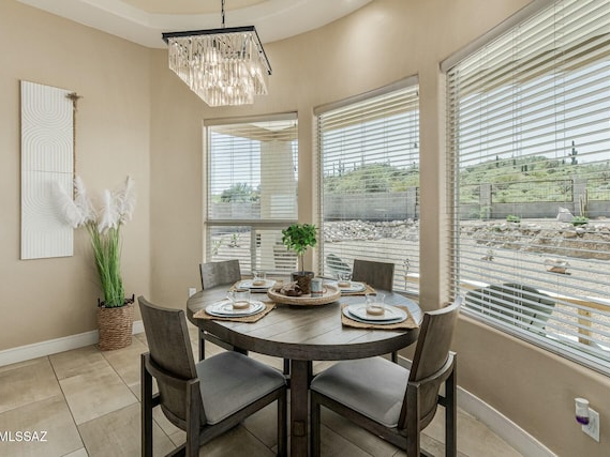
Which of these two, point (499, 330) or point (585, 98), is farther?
point (499, 330)

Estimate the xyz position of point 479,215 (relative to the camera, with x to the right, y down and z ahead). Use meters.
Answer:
(1.18, -0.09, 2.21)

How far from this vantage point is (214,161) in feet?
12.3

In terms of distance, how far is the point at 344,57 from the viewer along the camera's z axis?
3.06 meters

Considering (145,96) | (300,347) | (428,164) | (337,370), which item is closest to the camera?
(300,347)

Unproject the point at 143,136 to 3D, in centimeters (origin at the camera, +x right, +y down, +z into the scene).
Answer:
(-185, -105, 365)

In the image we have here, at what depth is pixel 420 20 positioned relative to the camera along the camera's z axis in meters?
2.49

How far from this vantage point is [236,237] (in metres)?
3.71

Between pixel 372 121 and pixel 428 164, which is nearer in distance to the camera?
pixel 428 164

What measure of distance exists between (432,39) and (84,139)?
3317 mm

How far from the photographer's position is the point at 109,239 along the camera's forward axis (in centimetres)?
327

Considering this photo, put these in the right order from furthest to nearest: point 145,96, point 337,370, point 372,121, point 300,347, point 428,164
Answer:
point 145,96, point 372,121, point 428,164, point 337,370, point 300,347

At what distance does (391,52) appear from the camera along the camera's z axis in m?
2.70

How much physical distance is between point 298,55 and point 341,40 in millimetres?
499

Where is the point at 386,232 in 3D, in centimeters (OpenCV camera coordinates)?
(73, 4, 292)

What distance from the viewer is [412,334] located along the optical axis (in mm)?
1595

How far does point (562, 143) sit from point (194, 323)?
2179 mm

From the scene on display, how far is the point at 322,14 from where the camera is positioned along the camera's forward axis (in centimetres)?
305

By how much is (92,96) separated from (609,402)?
451 cm

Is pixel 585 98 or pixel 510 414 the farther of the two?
pixel 510 414

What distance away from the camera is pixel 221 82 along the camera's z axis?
2.27 m

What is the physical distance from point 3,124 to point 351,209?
319cm

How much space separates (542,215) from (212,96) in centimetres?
231
